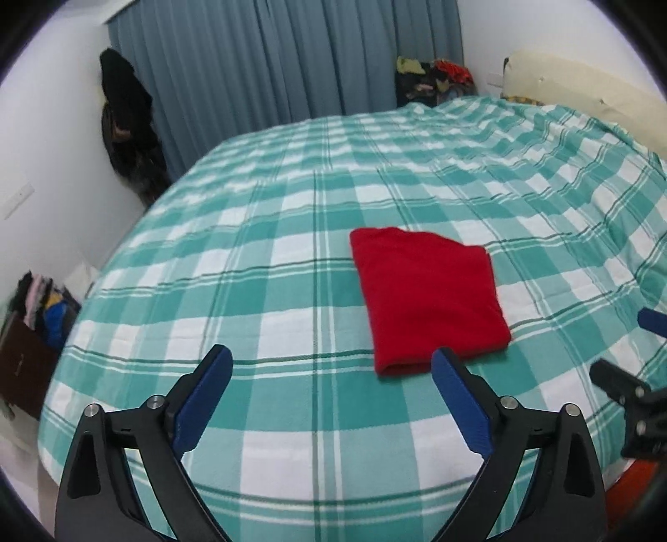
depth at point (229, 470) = 7.7 in
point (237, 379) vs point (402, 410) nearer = Point (402, 410)
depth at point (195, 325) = 13.9 in
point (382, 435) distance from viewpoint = 8.3 in
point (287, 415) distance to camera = 9.5 in
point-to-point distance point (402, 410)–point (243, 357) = 7.8 in
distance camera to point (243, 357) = 11.9 in
